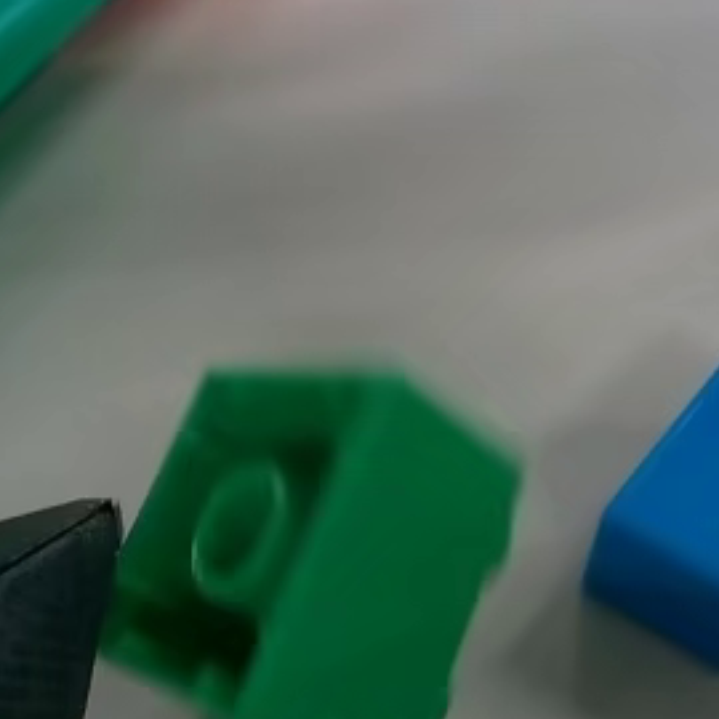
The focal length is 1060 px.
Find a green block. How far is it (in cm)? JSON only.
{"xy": [318, 539], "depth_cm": 9.2}
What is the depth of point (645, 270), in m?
0.161
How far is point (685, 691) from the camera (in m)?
0.120
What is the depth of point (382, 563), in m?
0.097
